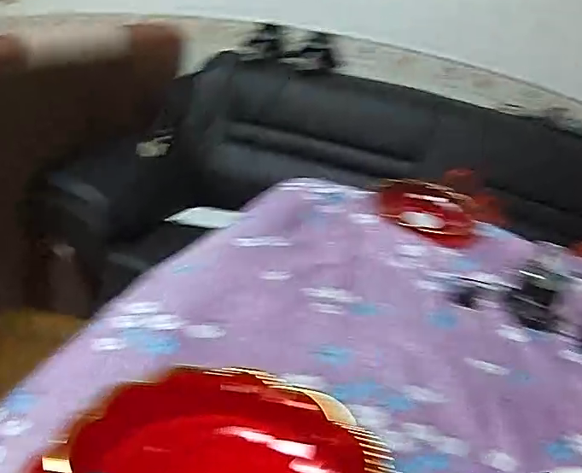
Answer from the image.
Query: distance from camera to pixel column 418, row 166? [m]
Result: 1.580 m
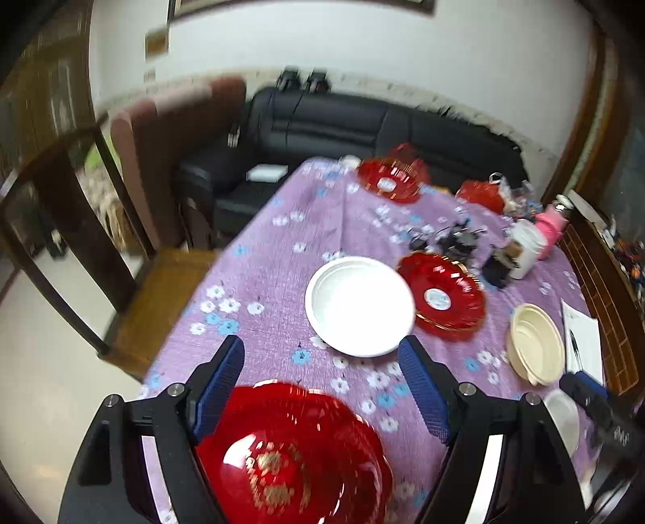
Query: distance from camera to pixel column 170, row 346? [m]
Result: 0.260 m
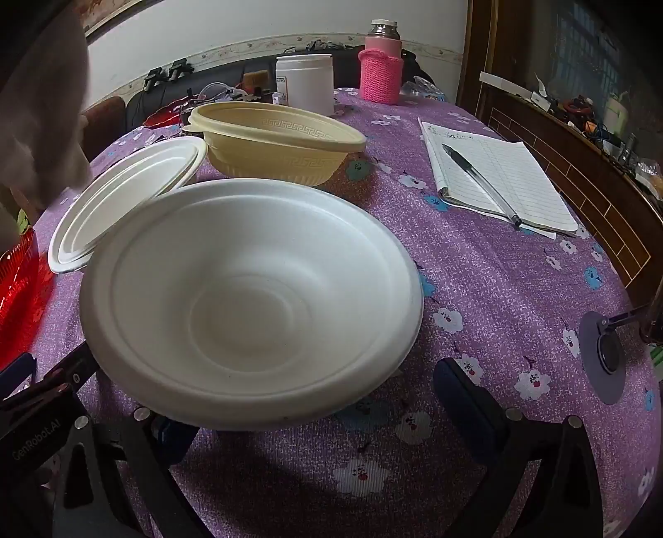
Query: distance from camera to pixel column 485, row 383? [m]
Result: 0.104 m
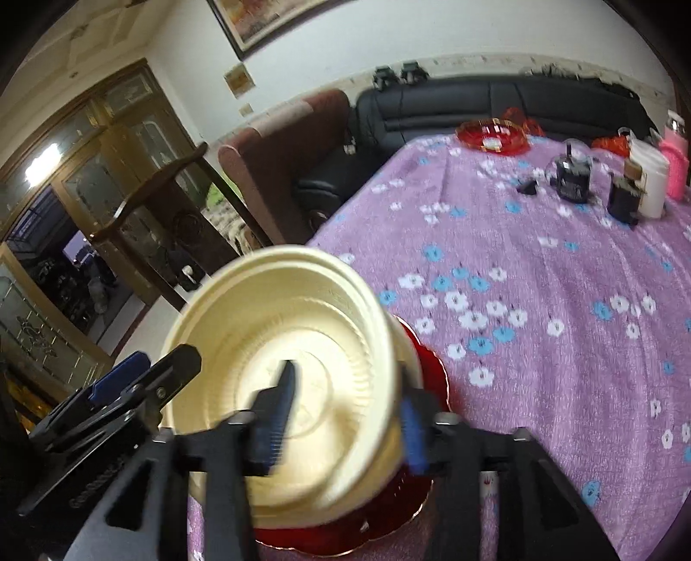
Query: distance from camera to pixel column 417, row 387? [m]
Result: 0.102 m
